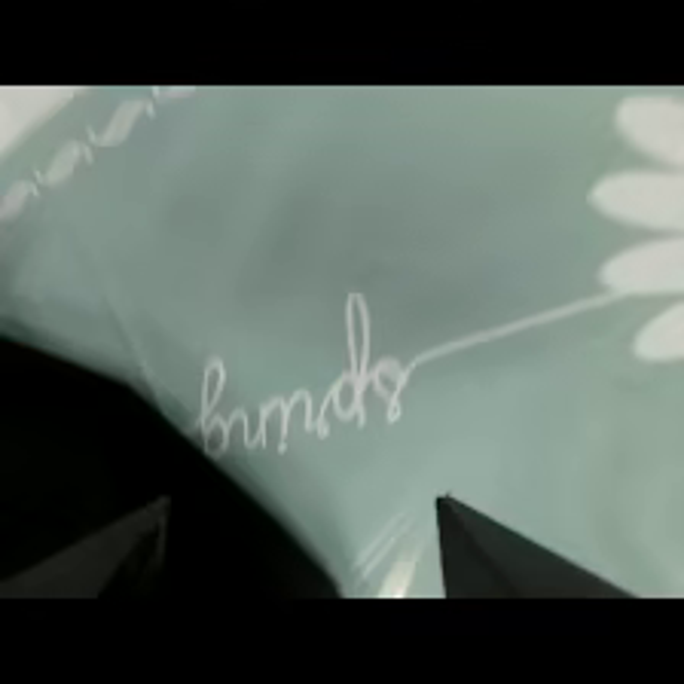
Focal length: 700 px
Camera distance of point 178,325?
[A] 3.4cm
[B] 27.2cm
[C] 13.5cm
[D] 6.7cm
B
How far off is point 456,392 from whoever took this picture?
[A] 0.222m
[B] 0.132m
A
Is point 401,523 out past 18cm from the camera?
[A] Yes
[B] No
A
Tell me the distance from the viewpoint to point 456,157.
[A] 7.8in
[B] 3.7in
A
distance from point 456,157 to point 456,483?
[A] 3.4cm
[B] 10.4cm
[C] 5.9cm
B
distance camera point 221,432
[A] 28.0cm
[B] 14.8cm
A
